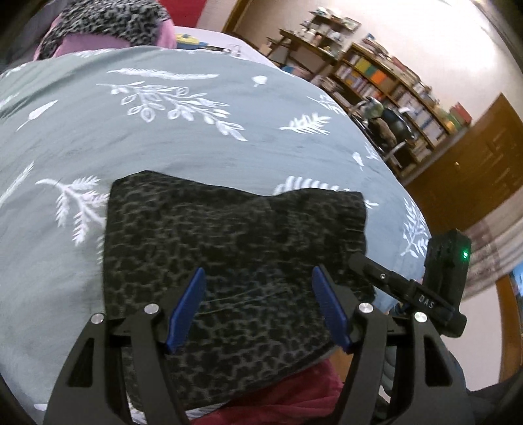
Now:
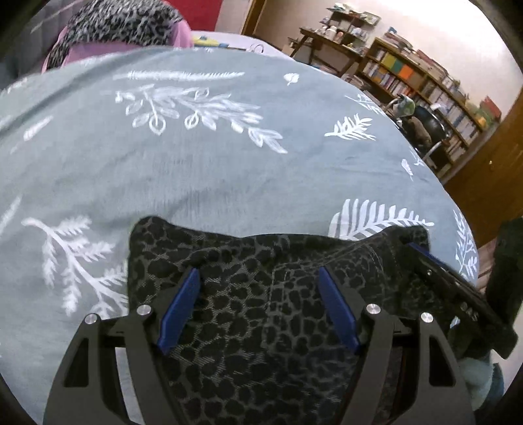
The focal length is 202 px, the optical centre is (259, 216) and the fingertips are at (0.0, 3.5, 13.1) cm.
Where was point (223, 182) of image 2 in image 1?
[195, 158]
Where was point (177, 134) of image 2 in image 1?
[163, 123]
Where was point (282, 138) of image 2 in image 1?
[244, 129]
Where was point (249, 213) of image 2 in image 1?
[212, 179]
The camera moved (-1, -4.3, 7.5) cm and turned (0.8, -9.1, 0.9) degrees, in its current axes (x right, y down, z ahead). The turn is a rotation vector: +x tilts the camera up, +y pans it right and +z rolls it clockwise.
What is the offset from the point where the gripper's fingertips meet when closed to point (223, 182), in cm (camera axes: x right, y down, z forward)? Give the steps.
In image 1: (195, 158)
Lens distortion: too large to triangulate
Estimated depth ~ 20.9 cm
Right of the camera = (x - centre x) * depth / focal length = (223 - 259) * 20.9 / 202 = -3.7 cm
Down from the camera = (y - centre y) * depth / focal length = (182 - 216) * 20.9 / 202 = -3.5 cm
Offset = (right, down, depth) - fingertips = (-3.7, -3.5, 20.9) - (0.0, 3.5, 13.1) = (-3.7, -7.0, 7.8) cm
Between the fingers? no
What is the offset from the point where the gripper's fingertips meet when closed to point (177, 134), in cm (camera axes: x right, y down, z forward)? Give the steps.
In image 1: (163, 123)
Lens distortion: too large to triangulate
Estimated depth ~ 23.0 cm
Right of the camera ~ -10.5 cm
Down from the camera ~ -10.6 cm
Offset = (right, down, depth) - fingertips = (-10.5, -10.6, 23.0) - (0.0, 3.5, 13.1) = (-10.5, -14.1, 9.9) cm
Between the fingers? no
